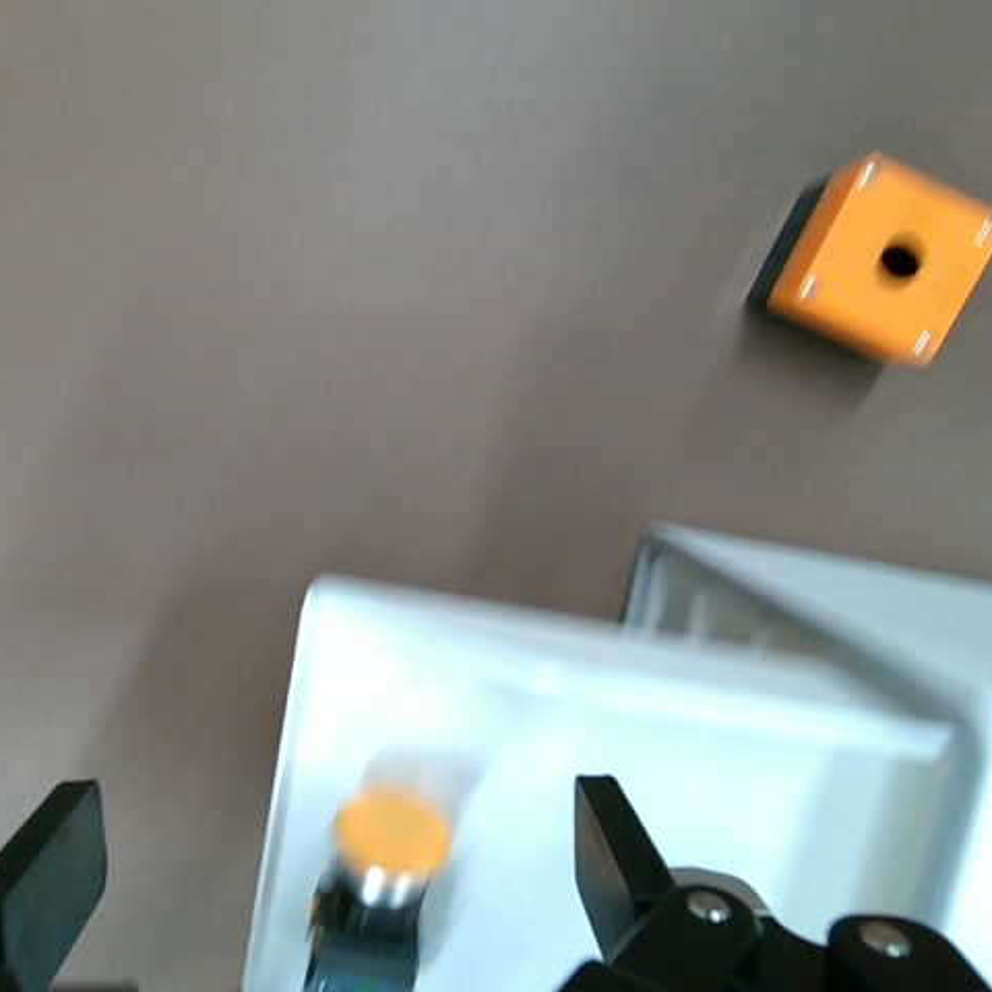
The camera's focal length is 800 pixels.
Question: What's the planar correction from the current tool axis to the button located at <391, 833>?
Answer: Right 1.2 centimeters, down 5.8 centimeters.

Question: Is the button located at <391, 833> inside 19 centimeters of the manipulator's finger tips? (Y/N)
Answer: Y.

